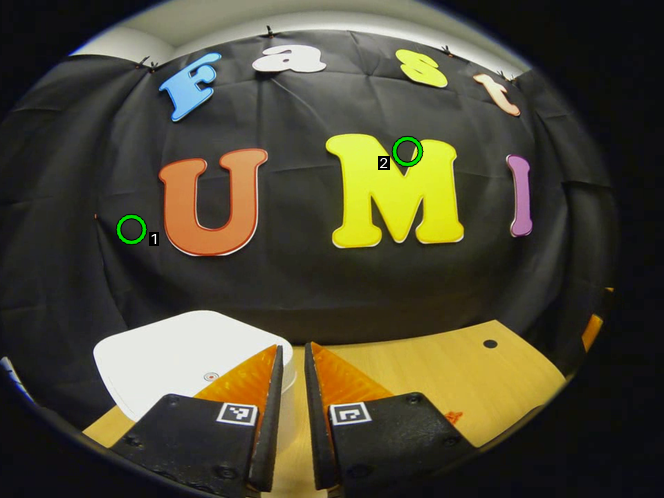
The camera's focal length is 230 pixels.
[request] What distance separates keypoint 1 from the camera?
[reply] 40.9 centimetres.
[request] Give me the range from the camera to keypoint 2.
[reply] 46.8 centimetres.
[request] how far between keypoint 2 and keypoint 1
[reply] 74.8 centimetres.
